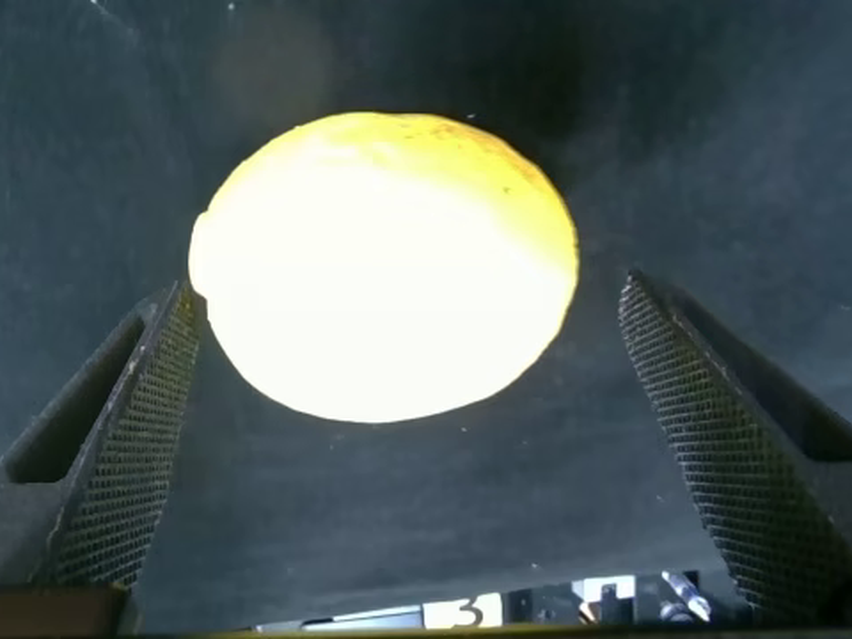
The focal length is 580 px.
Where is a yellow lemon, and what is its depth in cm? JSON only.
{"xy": [382, 258], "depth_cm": 10.4}
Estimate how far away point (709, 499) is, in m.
0.092
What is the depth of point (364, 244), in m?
0.103
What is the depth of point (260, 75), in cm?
12.0
